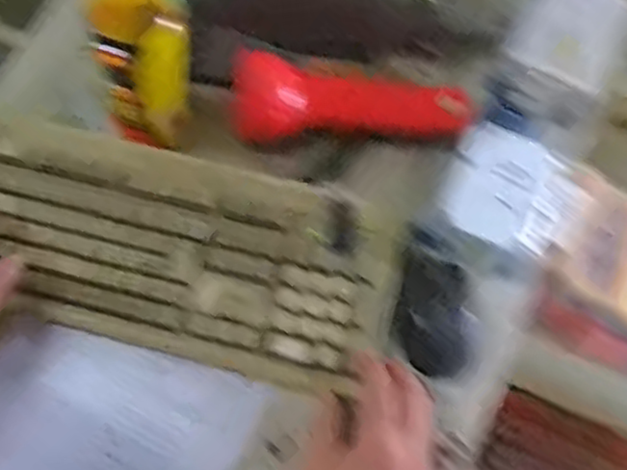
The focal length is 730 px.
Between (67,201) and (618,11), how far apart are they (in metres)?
0.481

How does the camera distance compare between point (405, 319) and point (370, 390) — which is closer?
point (370, 390)

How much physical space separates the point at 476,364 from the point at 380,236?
0.130 metres

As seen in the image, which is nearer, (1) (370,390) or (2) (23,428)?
(1) (370,390)

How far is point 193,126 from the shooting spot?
0.676 metres

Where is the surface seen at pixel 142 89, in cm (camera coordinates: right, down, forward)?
(-13.6, -11.6, 57.0)

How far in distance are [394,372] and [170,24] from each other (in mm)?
309

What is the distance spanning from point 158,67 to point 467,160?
0.269m

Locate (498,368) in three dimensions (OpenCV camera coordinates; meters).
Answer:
(0.151, 0.110, 0.616)

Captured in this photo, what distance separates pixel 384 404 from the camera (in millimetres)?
533

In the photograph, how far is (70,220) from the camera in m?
0.603

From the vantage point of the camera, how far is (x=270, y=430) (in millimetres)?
573

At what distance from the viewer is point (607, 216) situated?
0.825 m

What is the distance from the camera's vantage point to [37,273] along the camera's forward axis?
571 millimetres

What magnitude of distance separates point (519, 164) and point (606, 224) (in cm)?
24.3

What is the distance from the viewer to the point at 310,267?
23.44 inches

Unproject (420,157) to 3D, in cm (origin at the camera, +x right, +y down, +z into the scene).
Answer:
(9.4, -6.9, 66.2)

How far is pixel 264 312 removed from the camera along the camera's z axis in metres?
0.589

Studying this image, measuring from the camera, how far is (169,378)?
59.5cm

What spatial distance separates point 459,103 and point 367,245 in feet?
0.564
